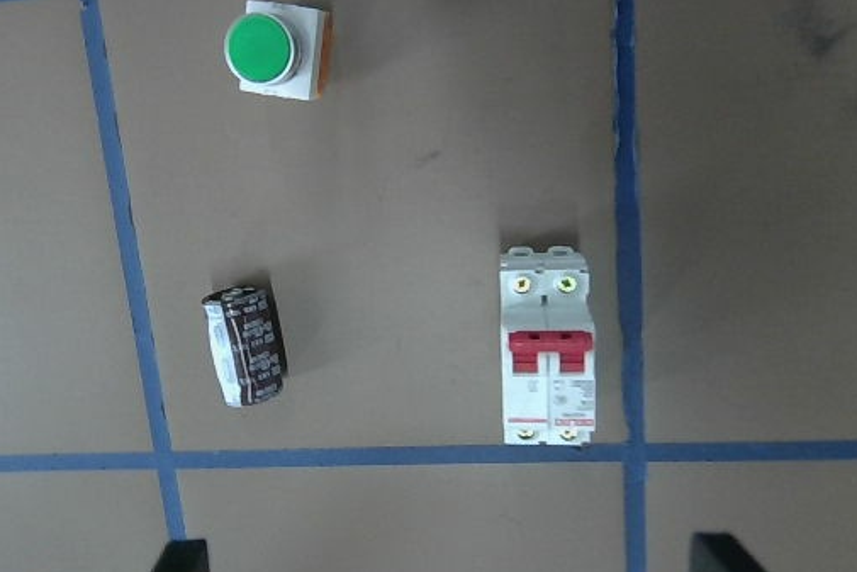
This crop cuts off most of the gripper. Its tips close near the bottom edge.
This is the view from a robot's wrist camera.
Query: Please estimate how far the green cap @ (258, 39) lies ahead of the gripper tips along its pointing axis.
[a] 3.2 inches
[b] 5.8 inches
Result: b
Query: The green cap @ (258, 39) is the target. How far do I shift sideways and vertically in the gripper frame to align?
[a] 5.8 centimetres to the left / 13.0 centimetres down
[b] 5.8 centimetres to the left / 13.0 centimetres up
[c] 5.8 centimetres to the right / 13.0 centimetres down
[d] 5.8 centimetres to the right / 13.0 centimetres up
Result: b
